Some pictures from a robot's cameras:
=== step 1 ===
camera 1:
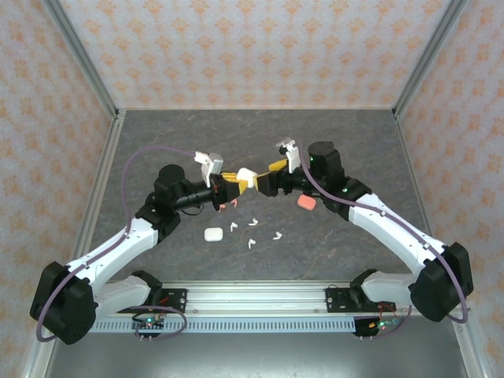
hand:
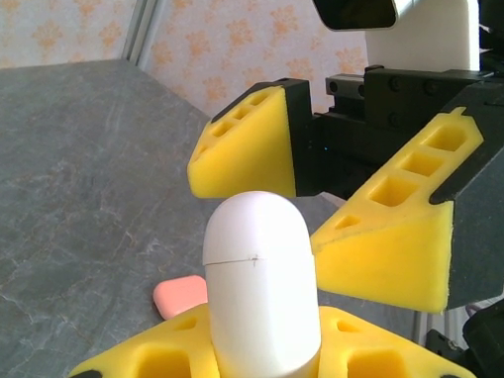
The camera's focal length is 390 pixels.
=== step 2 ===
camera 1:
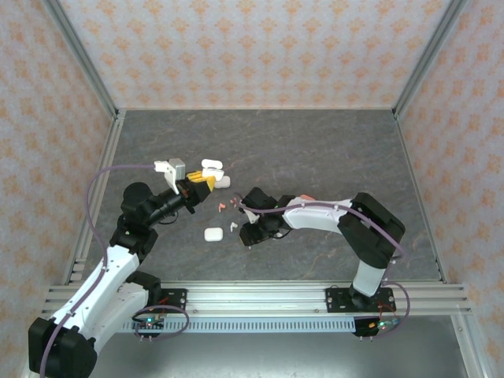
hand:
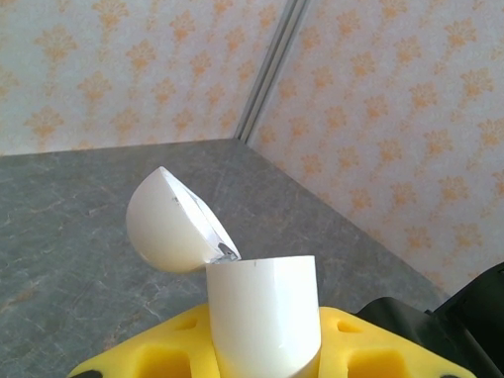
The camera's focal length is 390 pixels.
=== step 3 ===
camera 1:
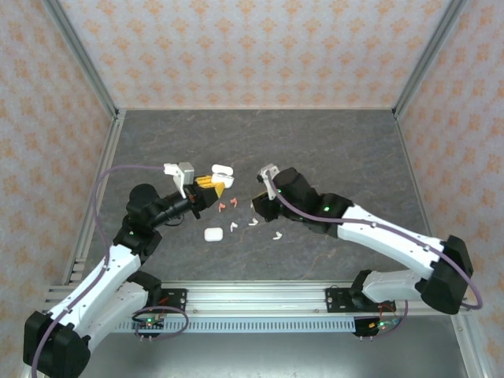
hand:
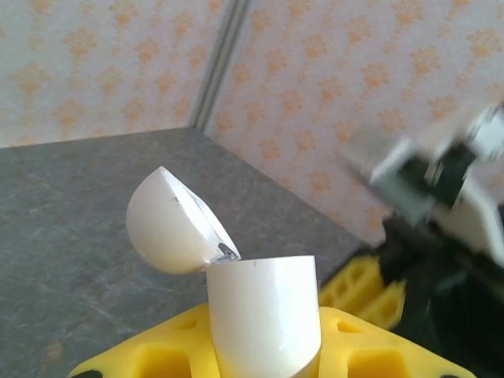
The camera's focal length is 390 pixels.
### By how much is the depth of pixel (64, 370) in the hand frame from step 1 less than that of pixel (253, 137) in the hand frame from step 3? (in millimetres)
604 mm

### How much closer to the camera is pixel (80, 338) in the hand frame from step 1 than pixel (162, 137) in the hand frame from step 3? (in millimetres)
487 mm

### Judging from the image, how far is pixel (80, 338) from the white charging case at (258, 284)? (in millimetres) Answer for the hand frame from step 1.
323 mm

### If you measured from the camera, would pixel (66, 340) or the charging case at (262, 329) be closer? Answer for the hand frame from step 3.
the charging case at (262, 329)

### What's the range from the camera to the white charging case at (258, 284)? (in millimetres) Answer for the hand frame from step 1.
66 mm

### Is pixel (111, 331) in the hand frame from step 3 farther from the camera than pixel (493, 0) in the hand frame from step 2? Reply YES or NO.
NO

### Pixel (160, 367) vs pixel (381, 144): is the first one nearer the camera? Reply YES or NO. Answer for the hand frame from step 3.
YES

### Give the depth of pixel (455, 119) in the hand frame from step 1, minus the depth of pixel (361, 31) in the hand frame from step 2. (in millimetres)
-675 mm

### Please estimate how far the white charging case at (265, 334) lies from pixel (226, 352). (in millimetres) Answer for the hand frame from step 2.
8 mm

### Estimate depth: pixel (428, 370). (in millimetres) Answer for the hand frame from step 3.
62 mm

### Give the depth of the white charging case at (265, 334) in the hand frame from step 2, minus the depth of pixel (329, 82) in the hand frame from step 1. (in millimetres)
-135 mm

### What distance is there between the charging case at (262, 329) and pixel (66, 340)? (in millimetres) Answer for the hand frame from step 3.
371 mm

